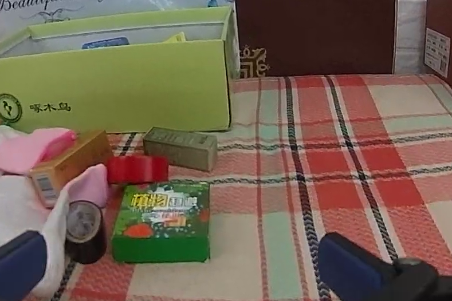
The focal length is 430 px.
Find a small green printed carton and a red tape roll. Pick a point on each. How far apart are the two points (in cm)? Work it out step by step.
Small green printed carton: at (161, 224), depth: about 26.4 cm
Red tape roll: at (123, 169), depth: about 30.8 cm
Difference across the image: about 4.3 cm
Depth difference = 30.8 - 26.4 = 4.4 cm
Distance = sqrt(difference across the image^2 + depth difference^2) = sqrt(4.3^2 + 4.4^2) = 6.2 cm
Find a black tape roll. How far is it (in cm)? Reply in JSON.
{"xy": [85, 229], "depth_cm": 26.5}
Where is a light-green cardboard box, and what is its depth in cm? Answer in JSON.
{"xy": [31, 81], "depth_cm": 40.8}
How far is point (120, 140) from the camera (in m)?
0.41
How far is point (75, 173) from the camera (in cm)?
31.1
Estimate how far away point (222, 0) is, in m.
0.51
